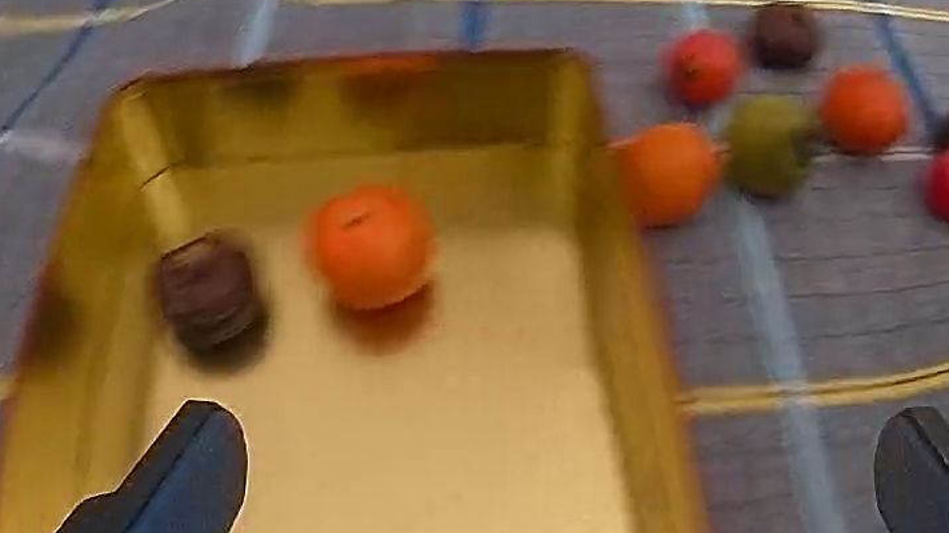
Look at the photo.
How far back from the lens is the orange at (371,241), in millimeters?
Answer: Roughly 249 millimeters from the viewpoint.
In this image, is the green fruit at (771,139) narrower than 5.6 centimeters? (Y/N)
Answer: Y
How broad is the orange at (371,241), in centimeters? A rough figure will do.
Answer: 4 centimeters
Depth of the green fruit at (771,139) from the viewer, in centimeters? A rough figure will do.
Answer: 29 centimeters, roughly.
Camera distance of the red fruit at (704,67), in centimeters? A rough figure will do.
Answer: I'd say 33 centimeters.
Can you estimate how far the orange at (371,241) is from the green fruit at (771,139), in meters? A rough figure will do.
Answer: approx 0.15 meters
